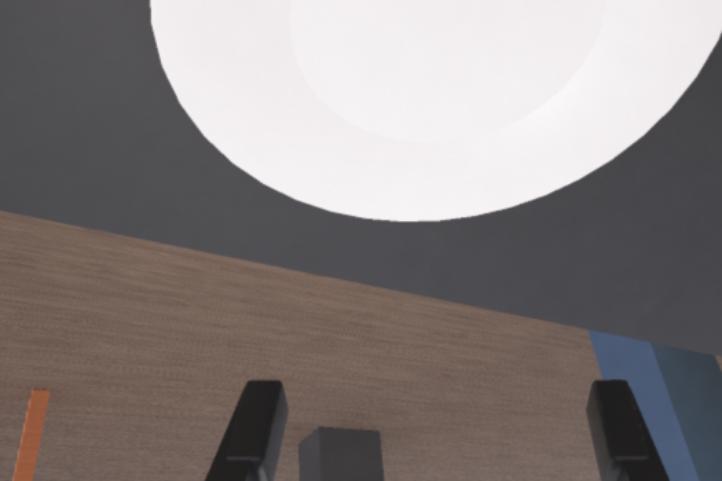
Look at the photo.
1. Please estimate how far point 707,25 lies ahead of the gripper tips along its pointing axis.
8.0 in
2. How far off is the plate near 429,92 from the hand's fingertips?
8.3 in
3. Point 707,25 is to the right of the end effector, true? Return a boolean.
true
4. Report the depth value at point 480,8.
11.2 in
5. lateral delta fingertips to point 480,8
0.7 in to the right
